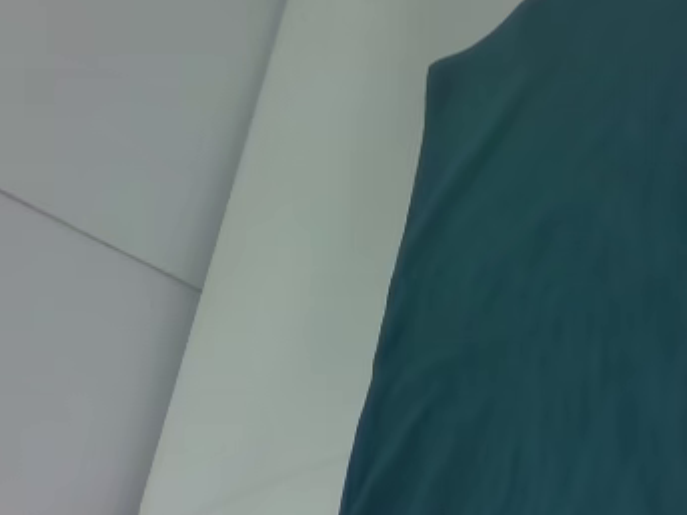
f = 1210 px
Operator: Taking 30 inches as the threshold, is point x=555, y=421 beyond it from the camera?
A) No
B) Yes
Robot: A
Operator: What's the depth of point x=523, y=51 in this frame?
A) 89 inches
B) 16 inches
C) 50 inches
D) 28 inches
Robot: D
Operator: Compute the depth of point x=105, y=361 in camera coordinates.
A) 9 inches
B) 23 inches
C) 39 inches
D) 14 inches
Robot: C
